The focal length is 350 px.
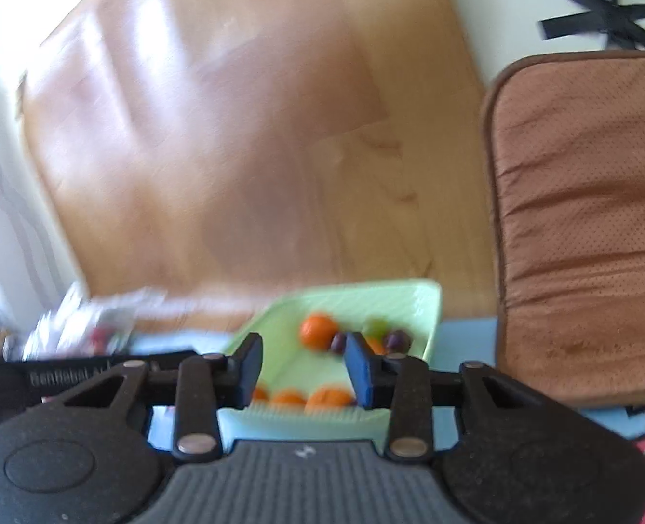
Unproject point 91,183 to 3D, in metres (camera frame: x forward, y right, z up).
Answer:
(0.503, -0.385, 0.130)

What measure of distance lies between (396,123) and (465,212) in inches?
4.27

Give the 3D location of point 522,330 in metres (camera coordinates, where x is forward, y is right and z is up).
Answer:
(0.266, 0.168, -0.058)

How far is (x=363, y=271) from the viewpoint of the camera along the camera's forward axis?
40.0 centimetres

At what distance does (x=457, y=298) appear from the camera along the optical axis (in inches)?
14.09

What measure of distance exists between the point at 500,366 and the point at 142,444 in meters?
0.26

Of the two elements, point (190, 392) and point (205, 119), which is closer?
point (190, 392)

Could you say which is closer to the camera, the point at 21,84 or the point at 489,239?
the point at 489,239

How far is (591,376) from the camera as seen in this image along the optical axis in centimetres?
17.9

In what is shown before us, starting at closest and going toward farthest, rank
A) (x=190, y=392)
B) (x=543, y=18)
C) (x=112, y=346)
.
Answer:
(x=190, y=392) → (x=543, y=18) → (x=112, y=346)

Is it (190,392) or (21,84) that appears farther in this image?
(21,84)

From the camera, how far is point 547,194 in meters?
0.27

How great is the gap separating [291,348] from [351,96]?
0.25 meters

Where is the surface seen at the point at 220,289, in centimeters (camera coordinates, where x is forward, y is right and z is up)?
(49.0, -14.2, -3.9)

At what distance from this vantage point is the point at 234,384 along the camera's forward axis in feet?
0.29

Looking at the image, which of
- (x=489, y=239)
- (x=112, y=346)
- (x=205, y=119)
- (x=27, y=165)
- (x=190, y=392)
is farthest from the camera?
(x=27, y=165)

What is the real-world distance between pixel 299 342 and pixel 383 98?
9.83 inches

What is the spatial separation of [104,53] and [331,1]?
34.3 cm

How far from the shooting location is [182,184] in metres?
0.42

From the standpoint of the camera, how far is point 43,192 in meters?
0.58

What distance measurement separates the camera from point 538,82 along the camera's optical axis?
0.24 metres

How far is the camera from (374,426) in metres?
0.19

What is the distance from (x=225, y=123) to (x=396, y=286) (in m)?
0.25
